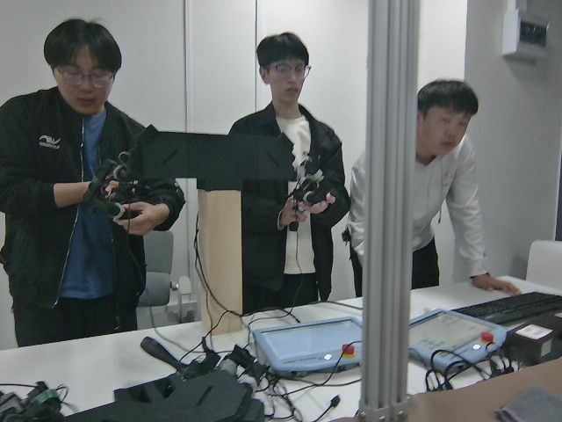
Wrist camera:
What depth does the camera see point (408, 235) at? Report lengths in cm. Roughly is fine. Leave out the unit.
55

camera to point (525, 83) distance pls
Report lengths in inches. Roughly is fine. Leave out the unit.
98

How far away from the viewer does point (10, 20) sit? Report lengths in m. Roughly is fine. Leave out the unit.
1.93

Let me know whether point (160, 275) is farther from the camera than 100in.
no

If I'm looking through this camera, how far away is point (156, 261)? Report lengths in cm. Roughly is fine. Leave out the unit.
215

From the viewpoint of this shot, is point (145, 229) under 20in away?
no

